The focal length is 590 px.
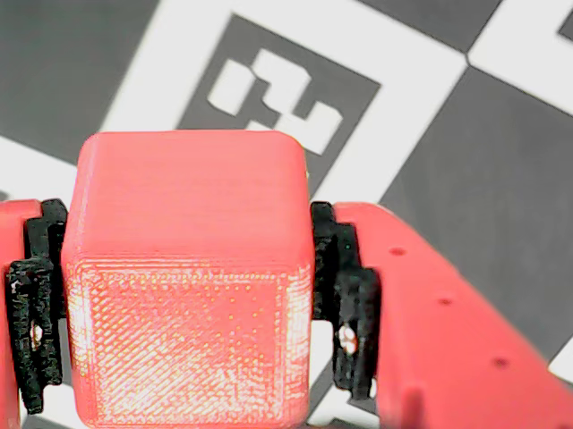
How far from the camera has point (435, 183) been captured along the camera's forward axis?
0.19 m

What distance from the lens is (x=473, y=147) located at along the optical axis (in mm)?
183

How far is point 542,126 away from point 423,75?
0.04 meters

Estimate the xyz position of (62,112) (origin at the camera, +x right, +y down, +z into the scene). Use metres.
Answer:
(-0.075, -0.031, 0.176)

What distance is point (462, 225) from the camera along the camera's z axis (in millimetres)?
193

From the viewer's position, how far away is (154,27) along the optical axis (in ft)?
0.55

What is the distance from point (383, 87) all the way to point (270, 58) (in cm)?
3.5

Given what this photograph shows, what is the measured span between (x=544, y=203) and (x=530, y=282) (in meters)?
0.03

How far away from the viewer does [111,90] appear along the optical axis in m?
0.17

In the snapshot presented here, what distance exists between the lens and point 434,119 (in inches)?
7.07

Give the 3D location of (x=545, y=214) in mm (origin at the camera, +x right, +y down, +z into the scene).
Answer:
(80, 1, 192)

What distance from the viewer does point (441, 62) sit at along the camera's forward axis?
0.17m

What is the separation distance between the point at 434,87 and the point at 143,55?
0.09 metres

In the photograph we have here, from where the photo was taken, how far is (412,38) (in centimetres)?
17.0
